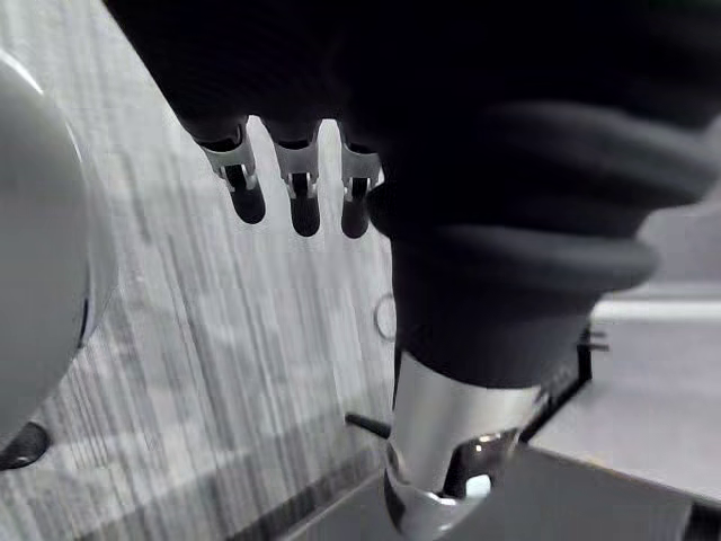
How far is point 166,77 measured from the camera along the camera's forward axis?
78 millimetres

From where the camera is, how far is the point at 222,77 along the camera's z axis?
2.78 inches

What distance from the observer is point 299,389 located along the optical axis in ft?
2.549

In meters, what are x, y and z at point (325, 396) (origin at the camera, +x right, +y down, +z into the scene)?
(-0.109, 0.275, 0.820)

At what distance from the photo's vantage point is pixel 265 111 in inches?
3.11

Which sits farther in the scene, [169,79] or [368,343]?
[368,343]

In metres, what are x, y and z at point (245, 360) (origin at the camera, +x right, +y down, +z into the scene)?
(-0.256, 0.160, 0.697)

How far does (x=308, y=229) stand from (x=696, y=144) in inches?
6.92

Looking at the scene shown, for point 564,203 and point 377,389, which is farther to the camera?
point 377,389

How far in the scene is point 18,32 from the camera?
459mm

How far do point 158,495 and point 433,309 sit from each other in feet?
2.461

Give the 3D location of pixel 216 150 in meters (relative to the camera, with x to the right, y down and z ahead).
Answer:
(-0.059, -0.050, 0.130)

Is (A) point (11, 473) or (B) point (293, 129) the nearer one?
(B) point (293, 129)

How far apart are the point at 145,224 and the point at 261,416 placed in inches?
17.10

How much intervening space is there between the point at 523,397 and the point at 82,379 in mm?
669

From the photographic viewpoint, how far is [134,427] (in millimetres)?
572

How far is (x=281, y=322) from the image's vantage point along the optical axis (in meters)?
0.744

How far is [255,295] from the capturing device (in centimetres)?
70.7

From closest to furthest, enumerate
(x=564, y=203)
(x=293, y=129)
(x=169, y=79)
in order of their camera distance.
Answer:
(x=564, y=203) < (x=169, y=79) < (x=293, y=129)

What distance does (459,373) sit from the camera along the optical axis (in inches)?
2.79

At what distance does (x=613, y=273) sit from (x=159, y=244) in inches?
26.70

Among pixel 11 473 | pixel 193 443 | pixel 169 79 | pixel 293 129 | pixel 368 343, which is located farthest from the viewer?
pixel 368 343

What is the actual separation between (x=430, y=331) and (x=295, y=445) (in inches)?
32.14
